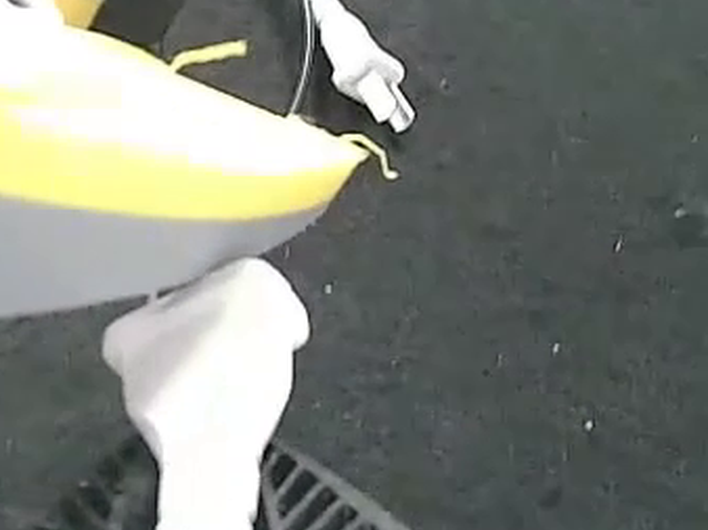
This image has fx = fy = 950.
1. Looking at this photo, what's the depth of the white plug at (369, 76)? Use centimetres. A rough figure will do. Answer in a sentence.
From the look of it, the white plug at (369, 76) is 27 cm from the camera.
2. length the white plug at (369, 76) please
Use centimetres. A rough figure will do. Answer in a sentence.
The longest side of the white plug at (369, 76) is approximately 4 cm.
